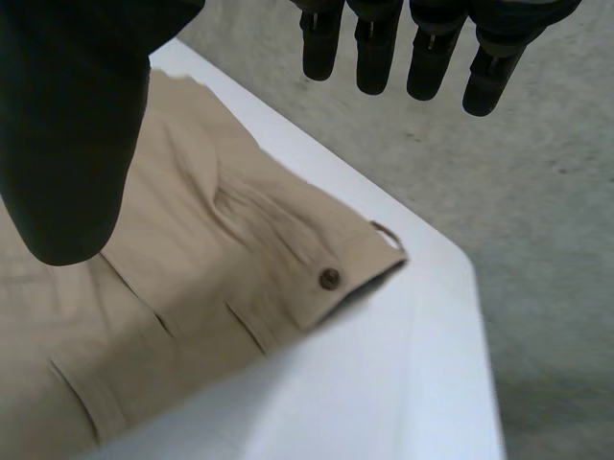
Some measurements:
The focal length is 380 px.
Query: Distance of the spot at pixel <551, 204> from the lens? Roughly is fine.
Result: 25 in.
Query: The spot at pixel <330, 158>: more than 48 in from the lens or not? True or false?
Result: False.
Query: The spot at pixel <177, 60> from the spot at pixel <609, 235>, distance? Roughly is fine.
Result: 31 in.
